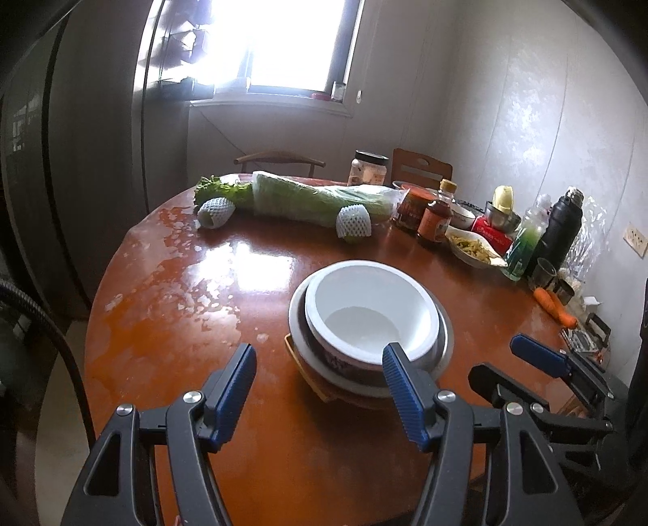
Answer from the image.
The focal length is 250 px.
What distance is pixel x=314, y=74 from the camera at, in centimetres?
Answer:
Pixel x=314, y=74 sits about 107.5 cm away.
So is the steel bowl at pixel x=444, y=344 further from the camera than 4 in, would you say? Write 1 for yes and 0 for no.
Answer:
1
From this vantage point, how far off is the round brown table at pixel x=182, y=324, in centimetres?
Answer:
Somewhere near 24.2 cm.
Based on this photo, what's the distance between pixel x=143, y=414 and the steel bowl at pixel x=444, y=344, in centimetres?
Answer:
Close to 21.1 cm.
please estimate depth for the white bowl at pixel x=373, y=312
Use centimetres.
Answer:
I'd estimate 23.3 cm.
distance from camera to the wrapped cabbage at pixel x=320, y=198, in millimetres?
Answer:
It's roughly 432 mm from the lens.
